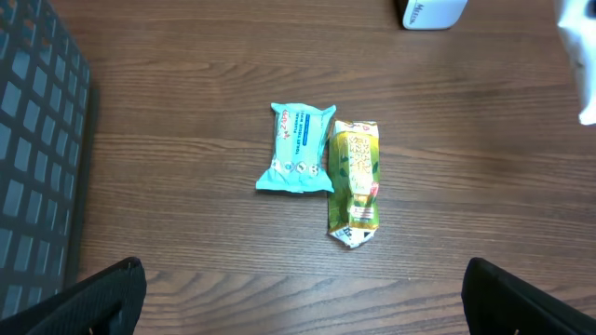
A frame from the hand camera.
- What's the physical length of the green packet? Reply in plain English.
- It's 0.140 m long.
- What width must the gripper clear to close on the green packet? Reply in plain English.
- Approximately 0.051 m.
